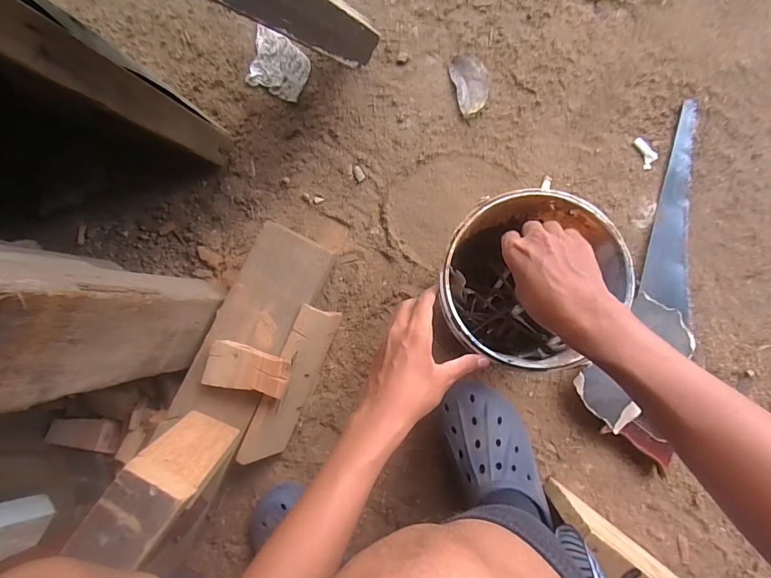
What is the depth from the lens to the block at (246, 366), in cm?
51.2
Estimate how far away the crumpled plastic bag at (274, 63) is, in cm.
63.5
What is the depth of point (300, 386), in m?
0.55
